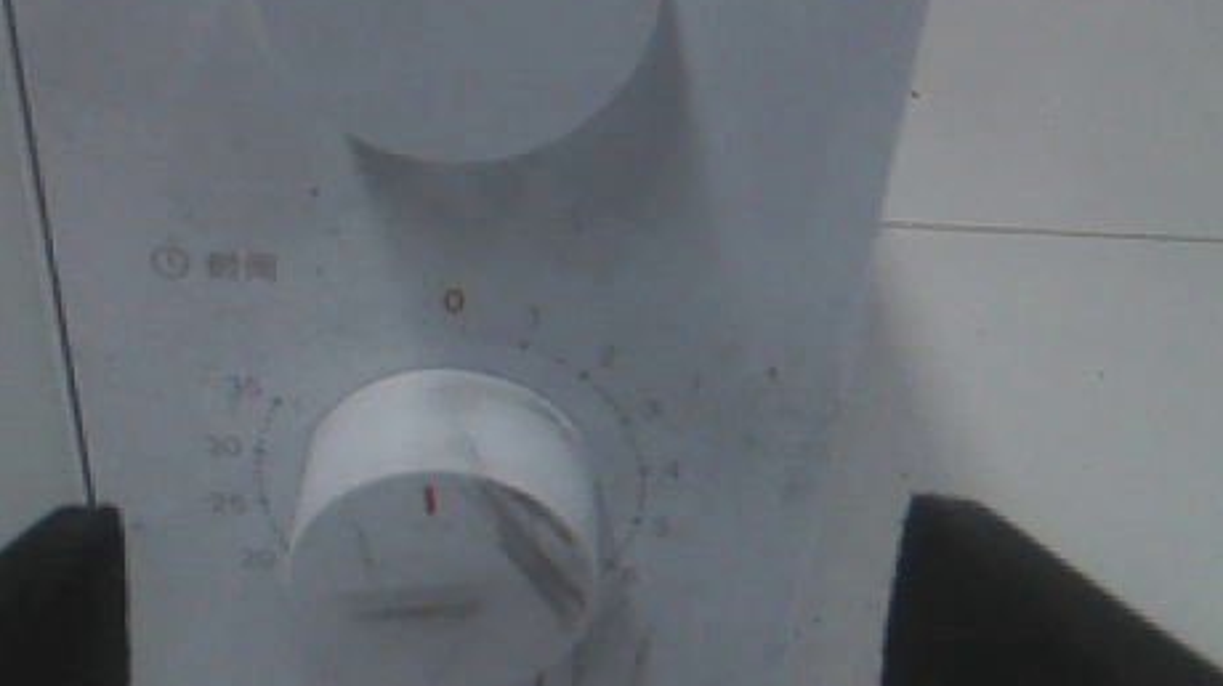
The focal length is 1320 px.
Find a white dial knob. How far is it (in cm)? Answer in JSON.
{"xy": [445, 535], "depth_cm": 15.0}
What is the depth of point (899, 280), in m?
0.419
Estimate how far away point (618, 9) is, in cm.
11.7
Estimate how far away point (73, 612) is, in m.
0.104
